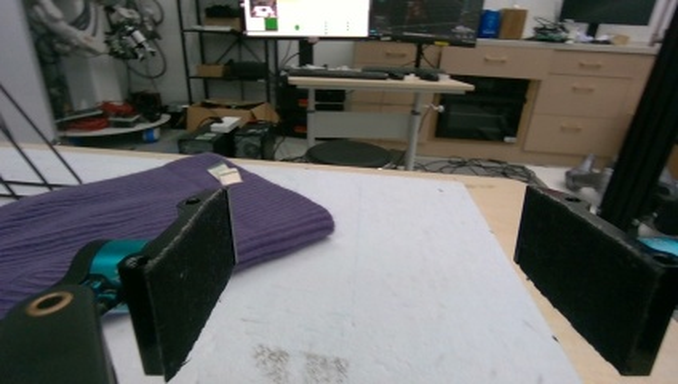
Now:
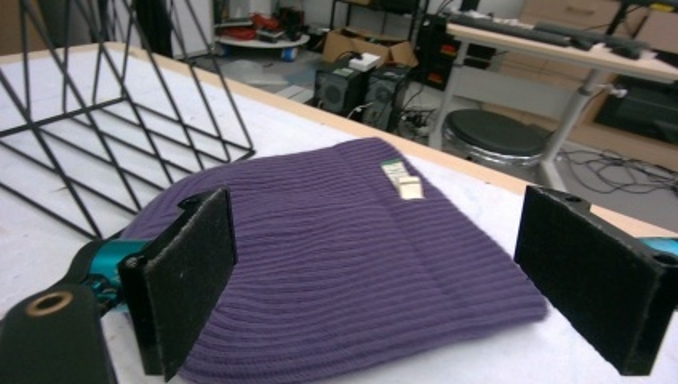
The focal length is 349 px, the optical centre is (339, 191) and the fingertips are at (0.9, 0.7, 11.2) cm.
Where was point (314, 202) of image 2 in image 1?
[139, 201]
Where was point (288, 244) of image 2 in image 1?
[110, 230]
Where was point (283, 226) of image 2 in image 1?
[106, 219]
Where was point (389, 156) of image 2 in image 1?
[215, 162]
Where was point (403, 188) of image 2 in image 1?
[223, 177]
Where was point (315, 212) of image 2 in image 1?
[140, 206]
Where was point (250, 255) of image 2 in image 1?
[70, 243]
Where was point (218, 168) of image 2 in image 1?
[36, 196]
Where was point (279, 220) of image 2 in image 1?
[101, 216]
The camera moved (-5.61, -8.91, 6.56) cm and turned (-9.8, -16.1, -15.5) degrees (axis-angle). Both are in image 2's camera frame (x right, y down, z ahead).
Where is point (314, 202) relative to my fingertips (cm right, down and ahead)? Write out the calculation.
Match in image 1: (139, 201)
Lens distortion: small
Corrected for the turn = (139, 201) rotated by (9.8, 16.1, 15.5) degrees = (262, 107)
Parallax in y = 107 − 202 = -95 px
Pixels from centre = 107 − 191 = -84 px
Depth = (focal length × move down − pixels from centre × move ahead) ÷ parallax = (349 × (-8.91) − (-84) × 6.56) ÷ (-95) = (-3109.59 − (-551.04)) ÷ (-95) = -2558.55 ÷ (-95) = 26.9 cm
Right of the camera = (x − centre x) × depth ÷ focal length = (314 − 339) × 26.9 ÷ 349 = -1.9 cm
Down from the camera = (y − centre y) × depth ÷ focal length = (202 − 191) × 26.9 ÷ 349 = 0.8 cm
Offset = (right, down, depth) − fingertips = (-1.9, 0.8, 26.9) − (0.9, 0.7, 11.2) = (-2.8, 0.1, 15.7) cm
Between the fingers? no
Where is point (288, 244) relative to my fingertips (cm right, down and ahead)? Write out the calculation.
Match in image 1: (110, 230)
Lens distortion: small
Corrected for the turn = (110, 230) rotated by (9.8, 16.1, 15.5) degrees = (235, 126)
Parallax in y = 126 − 244 = -118 px
Pixels from centre = 126 − 191 = -65 px
Depth = (focal length × move down − pixels from centre × move ahead) ÷ parallax = (349 × (-8.91) − (-65) × 6.56) ÷ (-118) = (-3109.59 − (-426.4)) ÷ (-118) = -2683.19 ÷ (-118) = 22.7 cm
Right of the camera = (x − centre x) × depth ÷ focal length = (288 − 339) × 22.7 ÷ 349 = -3.3 cm
Down from the camera = (y − centre y) × depth ÷ focal length = (244 − 191) × 22.7 ÷ 349 = 3.4 cm
Offset = (right, down, depth) − fingertips = (-3.3, 3.4, 22.7) − (0.9, 0.7, 11.2) = (-4.2, 2.7, 11.5) cm
Between the fingers? no
